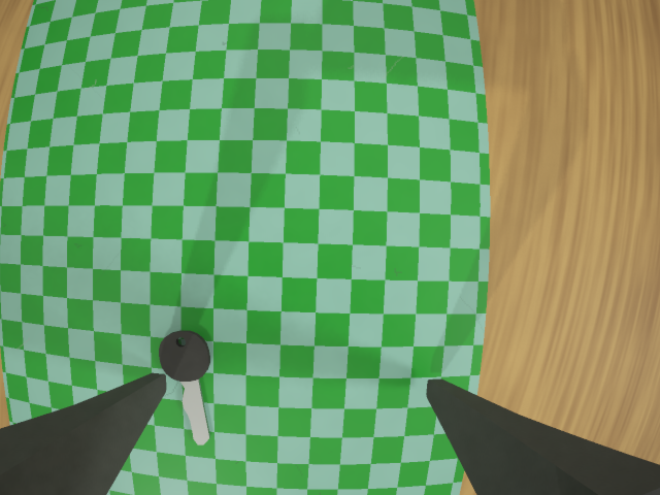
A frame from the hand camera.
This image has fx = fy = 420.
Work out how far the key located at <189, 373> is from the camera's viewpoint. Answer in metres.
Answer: Depth: 0.152 m.
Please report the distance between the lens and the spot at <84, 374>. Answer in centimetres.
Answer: Depth: 15.1 cm.
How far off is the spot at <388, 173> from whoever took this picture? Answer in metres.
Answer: That's 0.160 m.
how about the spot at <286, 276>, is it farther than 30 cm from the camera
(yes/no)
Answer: no
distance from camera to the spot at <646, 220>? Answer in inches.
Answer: The spot at <646, 220> sits about 6.8 in away.
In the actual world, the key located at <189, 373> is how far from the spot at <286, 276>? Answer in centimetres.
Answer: Estimated: 5.5 cm.
